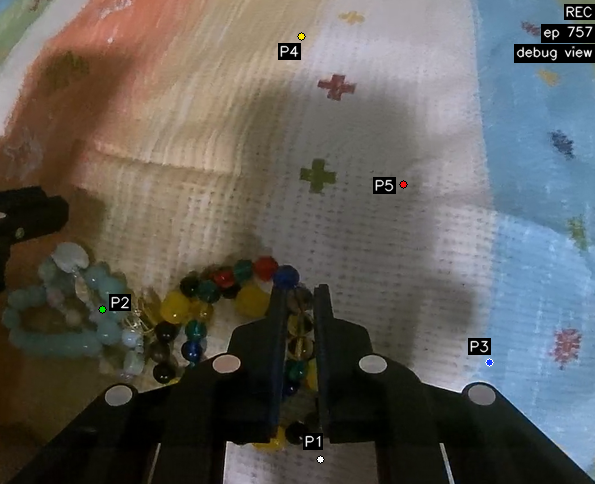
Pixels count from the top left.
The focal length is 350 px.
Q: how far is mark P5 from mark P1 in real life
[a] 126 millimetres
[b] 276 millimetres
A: [a] 126 millimetres
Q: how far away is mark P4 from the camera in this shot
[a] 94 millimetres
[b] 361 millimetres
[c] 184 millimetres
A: [c] 184 millimetres
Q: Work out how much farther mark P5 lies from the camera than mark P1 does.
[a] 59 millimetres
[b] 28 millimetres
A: [b] 28 millimetres
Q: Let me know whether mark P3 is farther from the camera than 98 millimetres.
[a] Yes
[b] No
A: [a] Yes
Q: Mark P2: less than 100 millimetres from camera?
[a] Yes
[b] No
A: [b] No
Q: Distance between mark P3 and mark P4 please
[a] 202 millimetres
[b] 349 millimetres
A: [a] 202 millimetres
